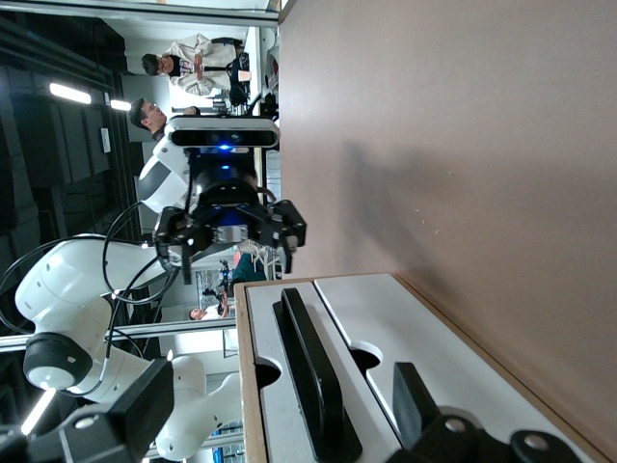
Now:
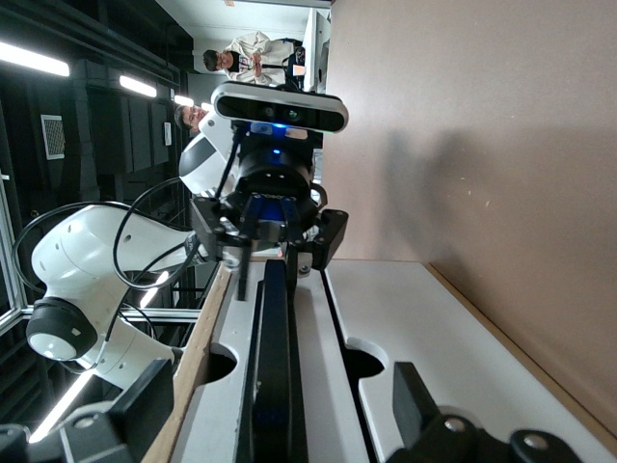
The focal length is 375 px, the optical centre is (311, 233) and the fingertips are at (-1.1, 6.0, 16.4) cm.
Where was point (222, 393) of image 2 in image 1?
[279, 390]
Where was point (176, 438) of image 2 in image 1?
[263, 422]
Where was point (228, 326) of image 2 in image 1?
[262, 343]
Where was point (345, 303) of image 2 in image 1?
[341, 314]
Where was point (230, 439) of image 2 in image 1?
[299, 418]
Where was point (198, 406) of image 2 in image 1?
[267, 401]
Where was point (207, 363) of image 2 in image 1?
[256, 372]
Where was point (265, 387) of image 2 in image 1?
[324, 381]
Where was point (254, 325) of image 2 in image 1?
[284, 340]
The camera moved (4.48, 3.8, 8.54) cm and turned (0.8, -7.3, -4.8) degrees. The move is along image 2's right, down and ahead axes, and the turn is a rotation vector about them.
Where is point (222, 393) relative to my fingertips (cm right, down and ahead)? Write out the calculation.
Match in image 1: (279, 390)
Lens distortion: small
Without the rotation = (279, 390) rotated by (-0.8, 7.3, 4.8) degrees = (314, 394)
Disparity in x = 314 - 222 = 92 px
Pixels from centre = 314 - 311 = 3 px
Depth = (focal length · move right - pixels from centre · move ahead) / disparity = (375 · 4.48 - 3 · 8.54) / 92 = (1680 - 25.62) / 92 = 1654.38 / 92 = 18.0 cm
Right of the camera = (x - centre x) · depth / focal length = (222 - 311) · 18.0 / 375 = -4.3 cm
Down from the camera = (y - centre y) · depth / focal length = (393 - 233) · 18.0 / 375 = 7.7 cm
Offset = (right, down, depth) - fingertips = (-4.3, 7.7, 18.0) - (-1.1, 6.0, 16.4) = (-3.2, 1.7, 1.6) cm
Would the fingertips close on that exact spot? no
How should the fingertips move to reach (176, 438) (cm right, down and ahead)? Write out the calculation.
Match in image 1: (263, 422)
Lens distortion: small
Without the rotation = (263, 422) rotated by (-0.8, 7.3, 4.8) degrees = (295, 424)
Disparity in x = 295 - 176 = 119 px
Pixels from centre = 295 - 311 = -16 px
Depth = (focal length · move right - pixels from centre · move ahead) / disparity = (375 · 4.48 - (-16) · 8.54) / 119 = (1680 - (-136.64)) / 119 = 1816.64 / 119 = 15.3 cm
Right of the camera ≈ -5.6 cm
Down from the camera ≈ 8.5 cm
Offset = (right, down, depth) - fingertips = (-5.6, 8.5, 15.3) - (-1.1, 6.0, 16.4) = (-4.5, 2.5, -1.1) cm
Would the fingertips close on that exact spot? no
